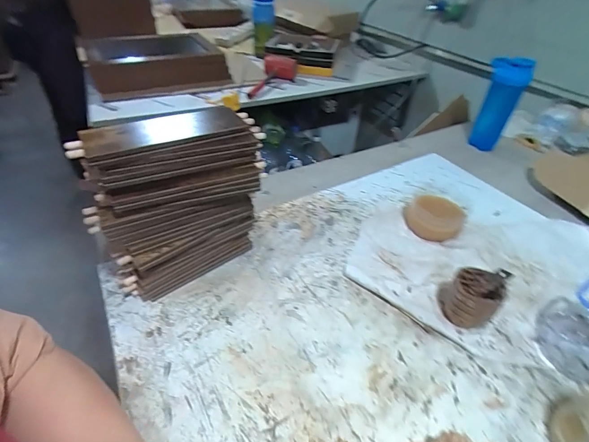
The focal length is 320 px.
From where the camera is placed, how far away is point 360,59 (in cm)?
175.4

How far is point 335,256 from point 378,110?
1.41 meters

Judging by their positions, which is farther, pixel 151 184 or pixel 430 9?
pixel 430 9

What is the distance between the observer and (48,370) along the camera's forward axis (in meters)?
0.26

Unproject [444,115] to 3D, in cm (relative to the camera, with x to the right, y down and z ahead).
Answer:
(49.1, -34.6, 106.3)

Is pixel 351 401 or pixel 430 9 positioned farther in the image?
pixel 430 9

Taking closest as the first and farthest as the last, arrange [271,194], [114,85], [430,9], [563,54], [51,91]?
[271,194], [563,54], [430,9], [114,85], [51,91]

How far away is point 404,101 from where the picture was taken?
1.46 meters

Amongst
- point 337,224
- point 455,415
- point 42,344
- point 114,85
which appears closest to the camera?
point 42,344

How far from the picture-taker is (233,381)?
0.41 metres

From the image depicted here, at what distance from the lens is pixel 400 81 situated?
144.7 centimetres

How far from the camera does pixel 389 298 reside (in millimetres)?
517

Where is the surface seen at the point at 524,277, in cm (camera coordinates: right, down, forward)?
(39.8, 9.8, 56.1)

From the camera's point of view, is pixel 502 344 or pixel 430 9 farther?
pixel 430 9

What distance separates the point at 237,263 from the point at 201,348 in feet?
0.53

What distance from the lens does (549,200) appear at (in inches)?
28.20

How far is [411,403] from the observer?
40.3 cm

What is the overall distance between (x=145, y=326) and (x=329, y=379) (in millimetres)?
267

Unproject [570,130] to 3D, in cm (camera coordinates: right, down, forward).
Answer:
(75.4, -24.7, 88.7)

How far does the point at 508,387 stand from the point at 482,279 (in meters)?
0.14

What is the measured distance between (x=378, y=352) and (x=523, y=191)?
555mm

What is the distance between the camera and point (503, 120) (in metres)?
0.86

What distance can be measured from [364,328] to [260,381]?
0.17 metres
